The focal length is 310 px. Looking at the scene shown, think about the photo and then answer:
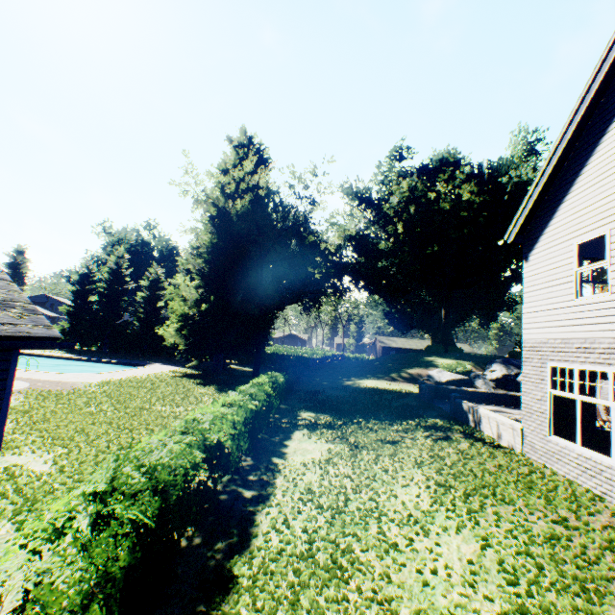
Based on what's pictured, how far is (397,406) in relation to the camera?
57.3 ft

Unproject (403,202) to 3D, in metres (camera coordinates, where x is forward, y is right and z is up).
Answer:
(46.19, 14.36, 15.80)

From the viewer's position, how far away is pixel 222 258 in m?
28.9

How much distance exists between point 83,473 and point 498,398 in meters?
20.8

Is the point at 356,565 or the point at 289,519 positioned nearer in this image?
the point at 356,565

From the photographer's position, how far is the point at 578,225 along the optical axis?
803 cm

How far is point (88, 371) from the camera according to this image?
3170 centimetres

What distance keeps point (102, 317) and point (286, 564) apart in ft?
144

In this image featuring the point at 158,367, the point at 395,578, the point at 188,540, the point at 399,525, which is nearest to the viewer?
the point at 395,578

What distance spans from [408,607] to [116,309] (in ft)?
147

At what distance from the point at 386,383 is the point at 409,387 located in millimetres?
1866

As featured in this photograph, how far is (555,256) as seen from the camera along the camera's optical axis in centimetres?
876

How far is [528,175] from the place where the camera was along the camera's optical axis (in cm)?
3309

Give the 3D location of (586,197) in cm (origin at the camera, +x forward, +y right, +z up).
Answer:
(786, 714, 281)

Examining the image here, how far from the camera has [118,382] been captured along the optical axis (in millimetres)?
19688

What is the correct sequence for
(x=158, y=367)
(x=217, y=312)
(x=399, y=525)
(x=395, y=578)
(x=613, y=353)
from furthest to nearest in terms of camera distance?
(x=158, y=367), (x=217, y=312), (x=613, y=353), (x=399, y=525), (x=395, y=578)

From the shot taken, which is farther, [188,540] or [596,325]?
[596,325]

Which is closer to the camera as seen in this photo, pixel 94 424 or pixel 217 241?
pixel 94 424

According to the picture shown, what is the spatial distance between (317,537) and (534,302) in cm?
899

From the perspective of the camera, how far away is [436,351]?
132ft

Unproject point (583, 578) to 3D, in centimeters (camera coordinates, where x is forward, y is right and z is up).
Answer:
(423, 380, -372)

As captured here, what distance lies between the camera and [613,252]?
6.99 meters

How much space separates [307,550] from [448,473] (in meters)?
4.26
